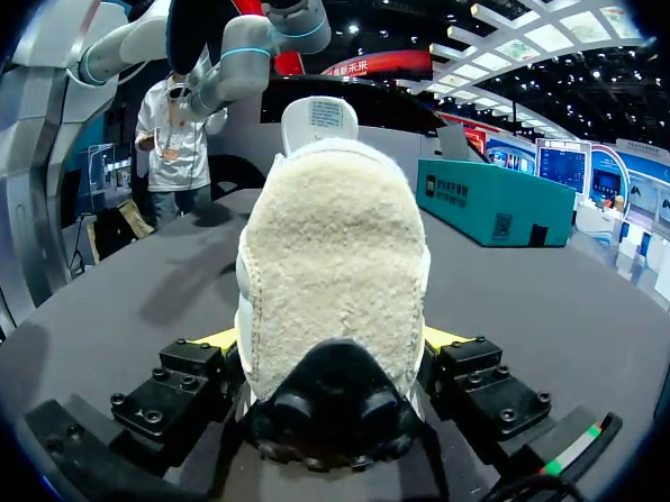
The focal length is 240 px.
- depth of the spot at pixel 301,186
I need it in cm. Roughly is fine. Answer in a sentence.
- From where the picture was taken, the spot at pixel 301,186 is about 7 centimetres away.
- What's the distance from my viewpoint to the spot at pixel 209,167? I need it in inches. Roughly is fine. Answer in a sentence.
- The spot at pixel 209,167 has a depth from the camera of 91 inches.
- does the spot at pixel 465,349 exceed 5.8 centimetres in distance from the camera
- yep
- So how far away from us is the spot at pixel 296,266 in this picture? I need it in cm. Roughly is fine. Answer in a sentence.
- From the lens, the spot at pixel 296,266 is about 7 centimetres away.
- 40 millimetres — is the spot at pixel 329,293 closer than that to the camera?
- nope
